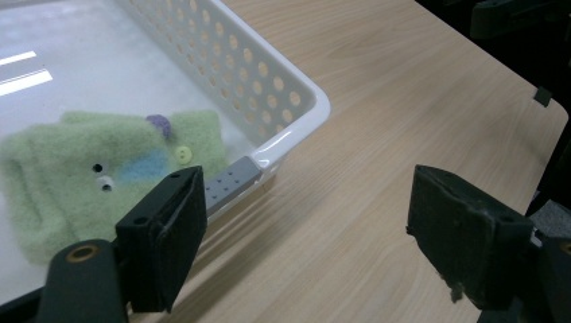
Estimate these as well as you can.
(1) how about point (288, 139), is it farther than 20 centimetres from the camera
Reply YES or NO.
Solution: NO
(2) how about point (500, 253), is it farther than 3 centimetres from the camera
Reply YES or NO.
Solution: YES
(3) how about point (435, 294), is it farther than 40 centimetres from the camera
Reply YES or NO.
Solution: NO
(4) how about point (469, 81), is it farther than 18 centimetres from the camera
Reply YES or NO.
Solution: YES
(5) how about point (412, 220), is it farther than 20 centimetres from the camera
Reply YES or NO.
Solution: NO
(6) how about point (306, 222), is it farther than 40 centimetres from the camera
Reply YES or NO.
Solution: NO
